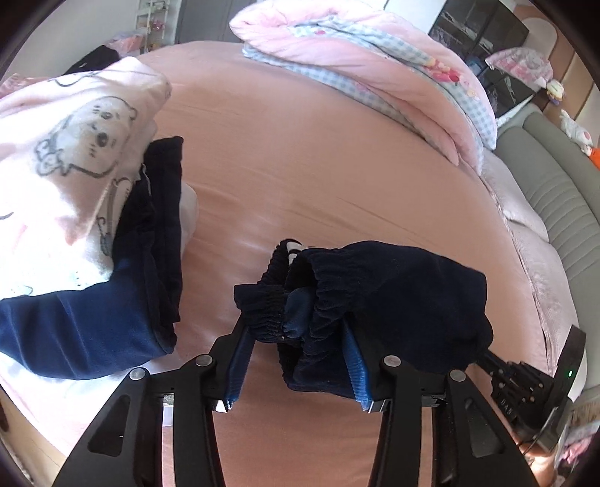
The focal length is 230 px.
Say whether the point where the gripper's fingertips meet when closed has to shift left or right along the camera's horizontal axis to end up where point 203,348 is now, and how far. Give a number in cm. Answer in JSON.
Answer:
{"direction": "left", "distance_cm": 7.0}

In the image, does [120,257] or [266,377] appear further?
[266,377]

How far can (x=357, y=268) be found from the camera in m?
0.12

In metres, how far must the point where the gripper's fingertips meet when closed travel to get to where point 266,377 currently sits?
0.07

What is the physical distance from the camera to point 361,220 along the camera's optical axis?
0.28 metres

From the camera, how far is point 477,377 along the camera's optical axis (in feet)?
0.65

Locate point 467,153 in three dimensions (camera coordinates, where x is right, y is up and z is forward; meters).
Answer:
(0.549, 0.342, 0.545)

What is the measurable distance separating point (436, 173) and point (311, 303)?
0.54m

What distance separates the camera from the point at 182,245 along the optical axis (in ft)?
0.50

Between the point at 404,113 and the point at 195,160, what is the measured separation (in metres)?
0.63

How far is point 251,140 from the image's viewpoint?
1.022ft

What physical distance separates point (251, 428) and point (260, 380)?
40 mm

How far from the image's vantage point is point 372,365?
2.95 inches

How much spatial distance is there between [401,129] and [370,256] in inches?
25.50

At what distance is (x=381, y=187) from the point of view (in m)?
0.34

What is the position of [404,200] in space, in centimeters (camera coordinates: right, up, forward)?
(17.7, 9.6, 34.6)

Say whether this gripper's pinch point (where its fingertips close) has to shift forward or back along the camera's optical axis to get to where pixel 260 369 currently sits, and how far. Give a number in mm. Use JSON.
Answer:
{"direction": "forward", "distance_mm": 32}

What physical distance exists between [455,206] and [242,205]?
446 millimetres

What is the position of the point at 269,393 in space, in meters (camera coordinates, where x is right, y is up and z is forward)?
(-0.021, -0.101, 0.154)

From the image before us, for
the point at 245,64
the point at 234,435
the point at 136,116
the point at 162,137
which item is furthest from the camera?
the point at 245,64

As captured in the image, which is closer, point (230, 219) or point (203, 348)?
point (203, 348)

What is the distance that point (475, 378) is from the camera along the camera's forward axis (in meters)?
0.20

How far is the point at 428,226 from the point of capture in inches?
13.08

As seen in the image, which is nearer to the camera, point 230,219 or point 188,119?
point 230,219

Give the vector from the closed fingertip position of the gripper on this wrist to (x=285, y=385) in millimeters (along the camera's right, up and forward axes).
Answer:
(-9, -62, 31)

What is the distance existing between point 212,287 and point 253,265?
43 millimetres

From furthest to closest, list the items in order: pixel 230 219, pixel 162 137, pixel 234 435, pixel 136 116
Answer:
pixel 162 137 → pixel 230 219 → pixel 234 435 → pixel 136 116
